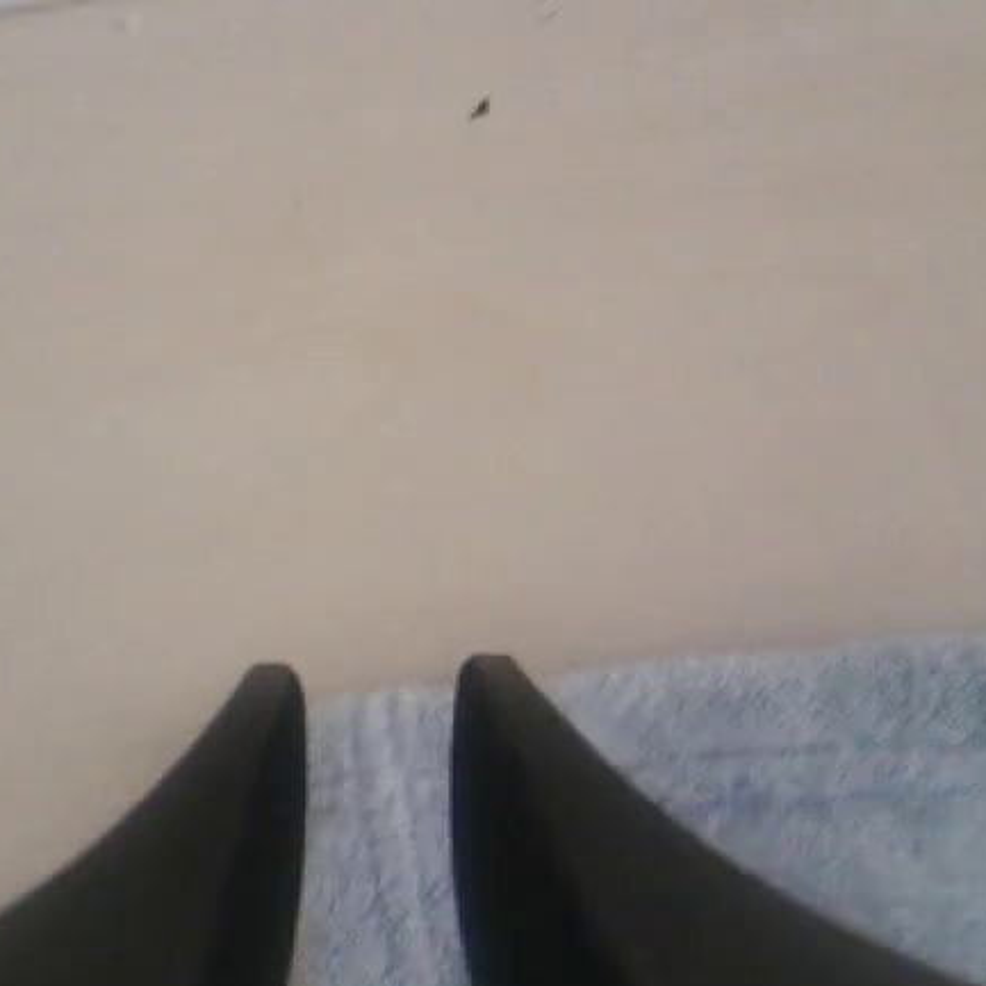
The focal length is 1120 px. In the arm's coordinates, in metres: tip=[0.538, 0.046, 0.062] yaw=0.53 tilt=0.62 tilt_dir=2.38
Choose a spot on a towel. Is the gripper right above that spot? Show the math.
Towel: pixel (914, 786)
Where the gripper would land: (471, 783)
Error right in the image ≈ 0.071 m
Error up in the image ≈ 0.000 m
Image right, in the arm's axes = (cos(yaw), sin(yaw)) = (cos(0.53), sin(0.53)) = (0.863, 0.506)
Image up, in the arm's axes = (-sin(yaw), cos(yaw)) = (-0.506, 0.863)
Move = error right × image right + error up × image up = 0.071 × (0.863, 0.506) + 0.000 × (-0.506, 0.863) = (0.061, 0.036) m
Goal = tip + move = (0.538, 0.046) + (0.061, 0.036) = (0.599, 0.082) m
Length of the move = √(0.061² + 0.036²) = 0.071 m
Lined up (within 0.02 m)? 0.071 ≥ 0.02, so no
